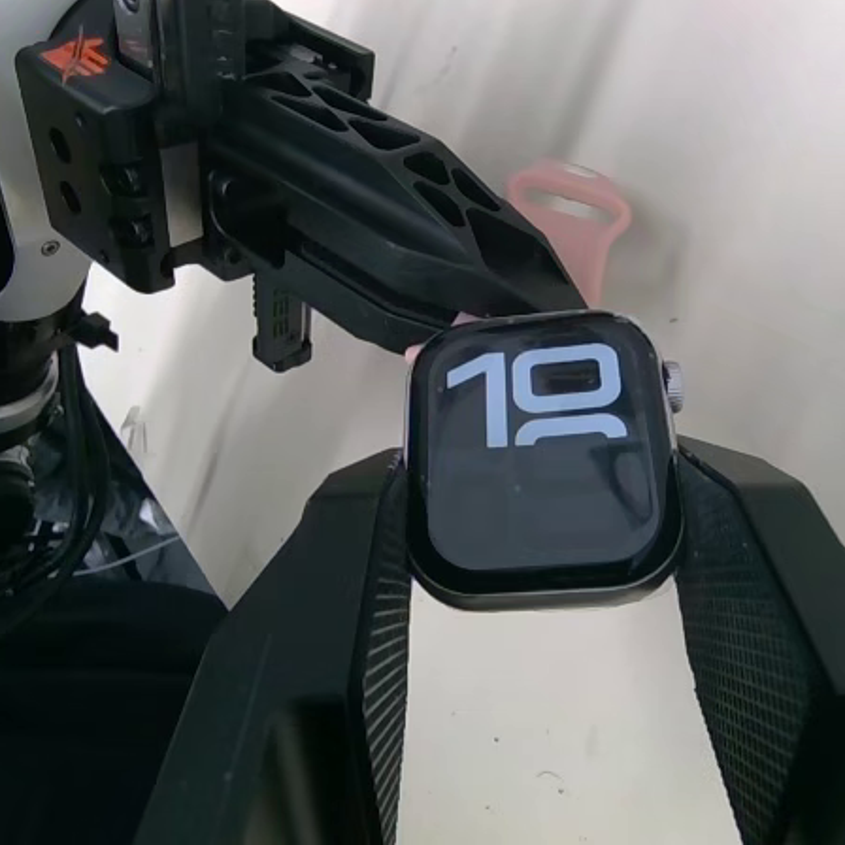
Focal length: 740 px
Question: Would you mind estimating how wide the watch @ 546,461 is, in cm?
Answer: 3.3cm

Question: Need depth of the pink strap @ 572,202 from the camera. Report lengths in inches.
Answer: Somewhere near 7.7in.

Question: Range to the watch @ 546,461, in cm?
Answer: Somewhere near 9.0cm.

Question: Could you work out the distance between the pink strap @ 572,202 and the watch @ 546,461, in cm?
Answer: It's about 12.2cm.

